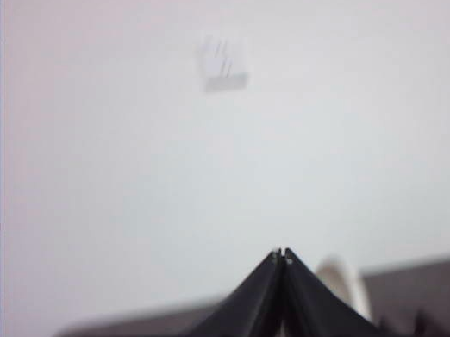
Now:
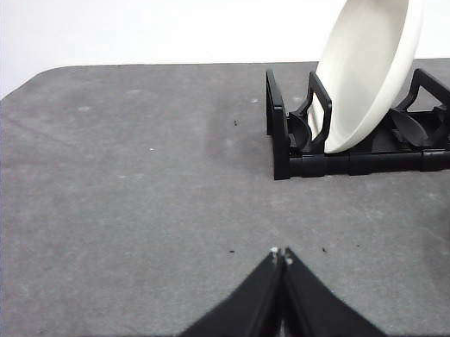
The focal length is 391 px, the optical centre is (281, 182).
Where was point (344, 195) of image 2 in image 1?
out of view
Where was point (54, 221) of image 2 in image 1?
out of view
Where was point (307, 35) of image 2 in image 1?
hidden
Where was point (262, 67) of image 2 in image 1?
hidden
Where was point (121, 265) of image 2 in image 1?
out of view
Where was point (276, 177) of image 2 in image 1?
out of view
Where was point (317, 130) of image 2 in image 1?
out of view
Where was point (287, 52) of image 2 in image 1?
hidden
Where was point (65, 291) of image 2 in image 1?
out of view
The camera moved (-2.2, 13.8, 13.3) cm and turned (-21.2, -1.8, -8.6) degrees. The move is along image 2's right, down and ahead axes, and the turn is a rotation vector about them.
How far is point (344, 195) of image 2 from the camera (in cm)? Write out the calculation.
Match in image 1: out of view, so can't triangulate
Depth by eye ≈ 37.7 cm
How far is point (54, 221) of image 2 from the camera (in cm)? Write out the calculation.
Match in image 1: out of view, so can't triangulate
Depth by eye ≈ 33.8 cm
